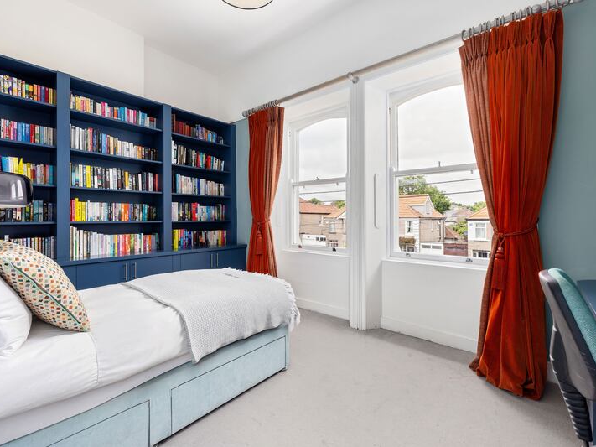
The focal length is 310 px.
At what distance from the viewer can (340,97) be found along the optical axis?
3.44 metres

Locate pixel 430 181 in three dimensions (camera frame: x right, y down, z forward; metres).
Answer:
(1.27, -0.40, 2.87)

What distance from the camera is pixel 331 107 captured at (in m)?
3.61

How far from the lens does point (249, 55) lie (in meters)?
3.96

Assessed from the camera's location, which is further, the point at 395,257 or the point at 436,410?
the point at 395,257

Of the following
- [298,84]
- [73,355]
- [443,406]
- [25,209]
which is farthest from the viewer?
[298,84]

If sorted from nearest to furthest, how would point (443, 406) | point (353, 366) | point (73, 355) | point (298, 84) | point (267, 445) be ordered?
point (73, 355) < point (267, 445) < point (443, 406) < point (353, 366) < point (298, 84)

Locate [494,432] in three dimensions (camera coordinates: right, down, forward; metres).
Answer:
(1.00, 1.06, 1.52)

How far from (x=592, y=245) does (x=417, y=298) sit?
1.30m

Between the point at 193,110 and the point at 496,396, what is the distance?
4.43 m

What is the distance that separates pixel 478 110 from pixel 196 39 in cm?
314

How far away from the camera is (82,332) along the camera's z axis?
130cm

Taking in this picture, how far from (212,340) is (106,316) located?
0.50 m

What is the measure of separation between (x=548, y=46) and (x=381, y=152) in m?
1.46

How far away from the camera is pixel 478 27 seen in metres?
2.14

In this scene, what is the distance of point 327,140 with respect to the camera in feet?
12.2

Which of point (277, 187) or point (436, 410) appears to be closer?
point (436, 410)

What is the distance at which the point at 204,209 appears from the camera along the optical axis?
13.4 feet

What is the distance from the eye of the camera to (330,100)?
3483 millimetres

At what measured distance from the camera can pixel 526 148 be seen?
1915mm

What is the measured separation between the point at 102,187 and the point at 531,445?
380 cm

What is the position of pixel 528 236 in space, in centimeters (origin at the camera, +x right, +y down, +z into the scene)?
(151, 9, 194)

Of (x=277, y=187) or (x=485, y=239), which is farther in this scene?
(x=277, y=187)
